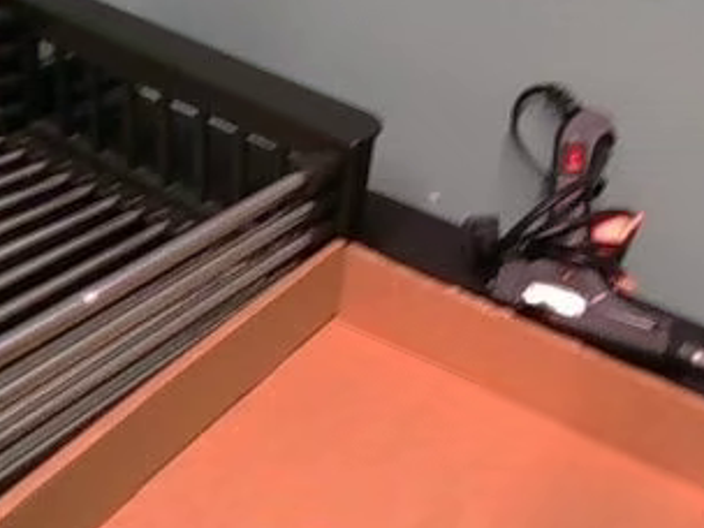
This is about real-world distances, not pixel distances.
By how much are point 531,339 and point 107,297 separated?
0.550ft

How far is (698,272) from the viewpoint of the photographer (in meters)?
0.440

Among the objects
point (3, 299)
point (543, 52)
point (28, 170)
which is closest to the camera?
point (3, 299)

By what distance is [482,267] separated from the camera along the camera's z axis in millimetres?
457

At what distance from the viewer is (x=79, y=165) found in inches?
19.23

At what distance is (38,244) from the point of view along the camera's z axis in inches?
16.94

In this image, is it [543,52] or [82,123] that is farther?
[82,123]

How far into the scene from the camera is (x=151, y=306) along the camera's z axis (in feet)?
1.048

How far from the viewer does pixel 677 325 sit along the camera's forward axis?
17.72 inches

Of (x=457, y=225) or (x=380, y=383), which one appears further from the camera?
(x=457, y=225)

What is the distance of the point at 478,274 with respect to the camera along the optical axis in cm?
47.0

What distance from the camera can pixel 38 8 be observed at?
18.31 inches

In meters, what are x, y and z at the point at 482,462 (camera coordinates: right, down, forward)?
(0.052, 0.079, 0.357)

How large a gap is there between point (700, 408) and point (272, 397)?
0.171 m

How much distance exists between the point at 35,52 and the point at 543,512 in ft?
1.114

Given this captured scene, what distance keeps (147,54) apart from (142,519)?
215 mm

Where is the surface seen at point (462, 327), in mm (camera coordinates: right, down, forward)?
(48, 27, 388)

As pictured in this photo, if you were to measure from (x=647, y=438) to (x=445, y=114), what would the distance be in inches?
8.20

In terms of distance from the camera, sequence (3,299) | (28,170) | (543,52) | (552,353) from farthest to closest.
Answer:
(28,170), (543,52), (3,299), (552,353)

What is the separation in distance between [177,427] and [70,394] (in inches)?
1.83

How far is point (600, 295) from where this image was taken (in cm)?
41.1

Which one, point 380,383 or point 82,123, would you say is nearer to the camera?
point 380,383

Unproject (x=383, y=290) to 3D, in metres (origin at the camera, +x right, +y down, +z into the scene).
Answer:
(0.015, 0.012, 0.404)
